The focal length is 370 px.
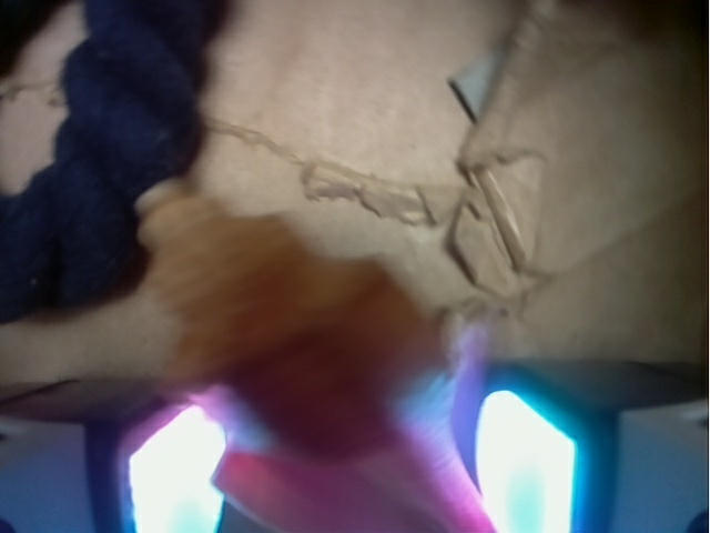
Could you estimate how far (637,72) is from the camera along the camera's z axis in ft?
0.203

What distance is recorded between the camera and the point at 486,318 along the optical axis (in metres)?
0.066

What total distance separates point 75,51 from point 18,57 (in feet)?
0.035

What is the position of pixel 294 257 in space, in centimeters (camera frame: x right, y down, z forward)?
(-0.7, -0.3, 6.4)

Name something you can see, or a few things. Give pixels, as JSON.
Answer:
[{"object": "shell", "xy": [301, 355]}, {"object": "dark blue rope", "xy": [89, 167]}]

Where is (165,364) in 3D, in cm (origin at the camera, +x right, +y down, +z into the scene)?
(-3.0, 1.6, 6.3)

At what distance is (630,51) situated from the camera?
0.061 m

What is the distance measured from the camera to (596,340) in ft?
0.215

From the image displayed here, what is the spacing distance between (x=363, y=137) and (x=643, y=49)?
0.056 m

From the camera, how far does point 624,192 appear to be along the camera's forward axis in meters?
0.064

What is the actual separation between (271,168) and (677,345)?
82 mm

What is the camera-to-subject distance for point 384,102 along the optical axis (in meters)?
0.062

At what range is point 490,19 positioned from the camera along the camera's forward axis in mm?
63

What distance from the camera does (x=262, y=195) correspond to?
6.2cm
